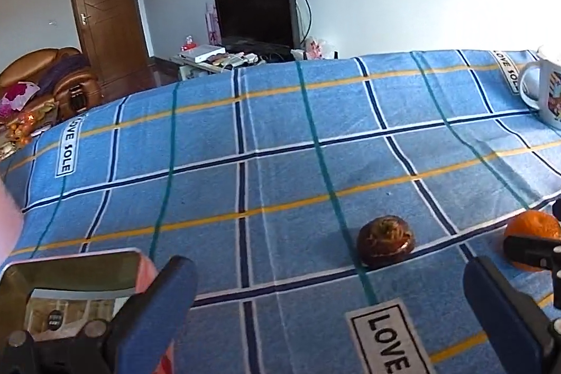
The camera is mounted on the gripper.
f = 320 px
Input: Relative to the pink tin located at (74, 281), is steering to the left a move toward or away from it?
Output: toward
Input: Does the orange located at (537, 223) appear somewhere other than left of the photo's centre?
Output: yes
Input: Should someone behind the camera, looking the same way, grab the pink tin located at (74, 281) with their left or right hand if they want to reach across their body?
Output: right
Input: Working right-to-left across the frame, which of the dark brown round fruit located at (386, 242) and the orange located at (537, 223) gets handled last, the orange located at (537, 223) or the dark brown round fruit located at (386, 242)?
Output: the dark brown round fruit
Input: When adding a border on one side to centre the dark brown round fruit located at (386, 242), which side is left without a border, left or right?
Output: left
